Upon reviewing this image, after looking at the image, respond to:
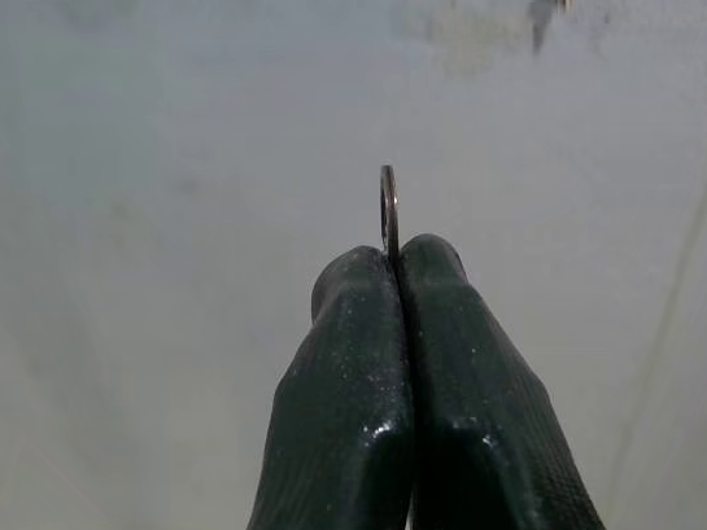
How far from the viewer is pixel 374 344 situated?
0.213 feet

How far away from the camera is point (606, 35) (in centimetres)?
39.1

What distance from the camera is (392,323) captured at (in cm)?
7.0

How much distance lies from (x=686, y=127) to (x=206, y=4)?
0.398 meters

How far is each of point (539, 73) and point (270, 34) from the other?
0.214 m

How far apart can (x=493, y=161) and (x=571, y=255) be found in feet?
0.402

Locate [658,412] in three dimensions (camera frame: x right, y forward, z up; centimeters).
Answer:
(33.7, 58.3, -16.3)

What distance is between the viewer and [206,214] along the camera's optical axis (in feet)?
1.598

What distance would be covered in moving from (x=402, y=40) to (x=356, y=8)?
1.69 inches

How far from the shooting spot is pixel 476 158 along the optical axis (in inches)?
17.48

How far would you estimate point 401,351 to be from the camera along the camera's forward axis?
6.7 cm

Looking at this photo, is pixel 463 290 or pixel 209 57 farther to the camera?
pixel 209 57

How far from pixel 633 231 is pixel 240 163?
1.177 feet

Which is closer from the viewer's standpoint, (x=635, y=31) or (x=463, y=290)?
(x=463, y=290)

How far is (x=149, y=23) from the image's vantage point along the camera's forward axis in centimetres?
40.3

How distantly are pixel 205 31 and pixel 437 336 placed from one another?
408 mm

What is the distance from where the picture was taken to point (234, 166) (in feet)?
1.511

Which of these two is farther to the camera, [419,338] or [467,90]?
[467,90]

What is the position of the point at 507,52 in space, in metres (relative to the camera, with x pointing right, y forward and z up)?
(0.120, 0.401, 0.166)

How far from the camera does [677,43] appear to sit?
1.283 feet

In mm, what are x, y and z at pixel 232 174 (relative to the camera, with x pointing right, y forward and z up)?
(-108, 465, 81)
